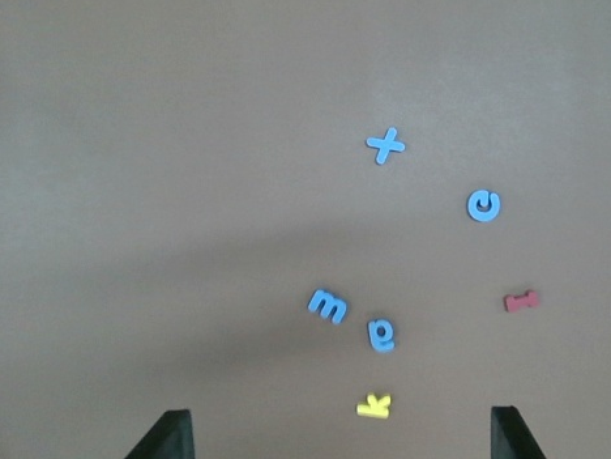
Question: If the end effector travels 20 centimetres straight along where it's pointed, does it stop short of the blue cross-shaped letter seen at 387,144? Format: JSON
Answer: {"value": true}

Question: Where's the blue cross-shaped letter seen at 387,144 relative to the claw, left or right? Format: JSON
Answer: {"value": "right"}

